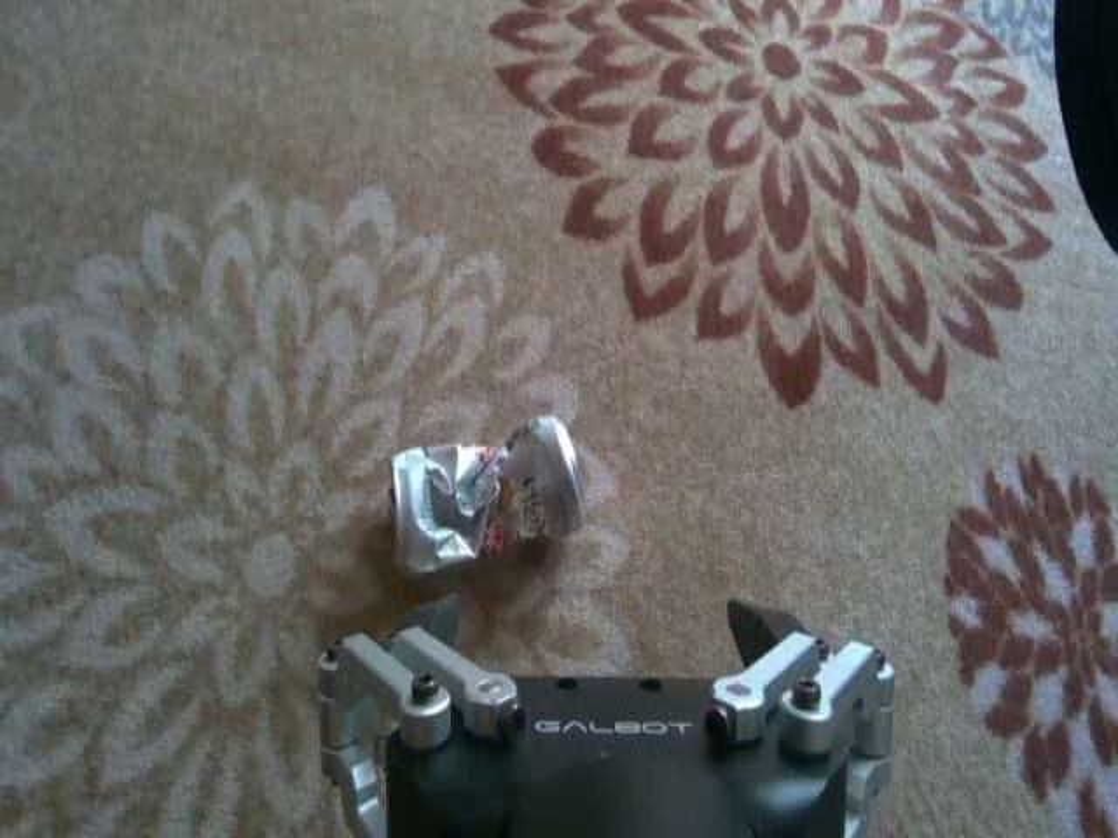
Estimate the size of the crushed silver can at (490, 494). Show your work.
Real span ≈ 10.5 cm
Edge pixels: (393, 519), (576, 474)
Span in pixels = √((576 − 393)² + (519 − 474)²) = 188 px
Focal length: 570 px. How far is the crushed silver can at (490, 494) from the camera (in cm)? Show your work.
Depth = focal length × real span ÷ span in pixels = 570 × 10.5 ÷ 188 = 31.8 cm
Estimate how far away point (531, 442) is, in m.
0.34
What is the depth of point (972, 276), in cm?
49.0
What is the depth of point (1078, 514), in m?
0.42
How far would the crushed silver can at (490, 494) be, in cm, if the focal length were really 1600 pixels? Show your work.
Depth = focal length × real span ÷ span in pixels = 1600 × 10.5 ÷ 188 = 89.4 cm
